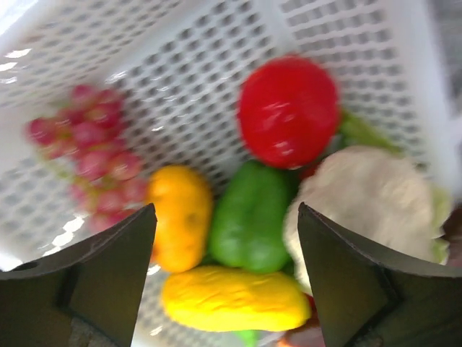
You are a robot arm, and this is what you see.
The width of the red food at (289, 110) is 6.9 cm.
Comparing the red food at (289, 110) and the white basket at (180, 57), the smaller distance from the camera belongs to the red food.
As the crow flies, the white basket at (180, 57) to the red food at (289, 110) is 9.9 cm.
